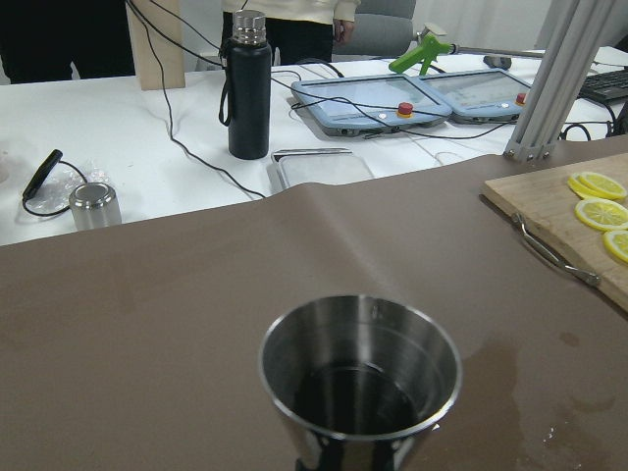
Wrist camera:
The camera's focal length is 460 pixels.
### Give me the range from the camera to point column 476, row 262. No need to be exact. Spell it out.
forty-seven centimetres

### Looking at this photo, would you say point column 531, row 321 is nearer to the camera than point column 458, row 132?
yes

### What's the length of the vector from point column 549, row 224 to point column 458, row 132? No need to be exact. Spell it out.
forty-nine centimetres

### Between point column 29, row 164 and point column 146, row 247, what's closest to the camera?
point column 146, row 247

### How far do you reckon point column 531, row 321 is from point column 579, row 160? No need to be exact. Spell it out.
thirty-seven centimetres

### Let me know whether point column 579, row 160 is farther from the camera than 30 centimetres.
yes

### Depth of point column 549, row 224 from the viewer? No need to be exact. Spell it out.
fifty-one centimetres

